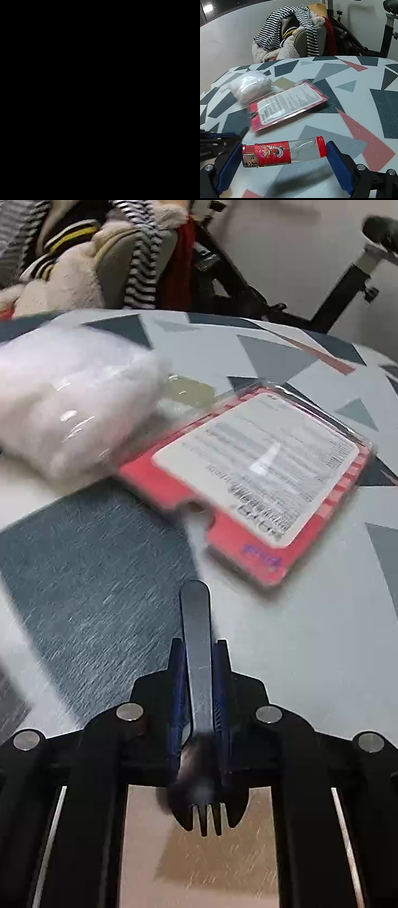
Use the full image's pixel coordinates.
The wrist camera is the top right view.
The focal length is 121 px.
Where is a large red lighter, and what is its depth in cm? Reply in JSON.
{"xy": [277, 153], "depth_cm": 10.6}
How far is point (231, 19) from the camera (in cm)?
79.5
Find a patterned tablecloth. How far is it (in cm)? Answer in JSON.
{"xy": [382, 111], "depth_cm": 17.3}
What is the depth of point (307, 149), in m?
0.107
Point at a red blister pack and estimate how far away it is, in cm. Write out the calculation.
Location: (287, 106)
Edge pixels: (252, 117), (318, 89)
Size in the image = √((318 − 252)² + (117 − 89)²) = 72 px
Real size ≈ 15.5 cm
Depth = focal length × real size / size in the image = 121 × 15.5 / 72 = 26.0 cm
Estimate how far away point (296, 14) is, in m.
0.609
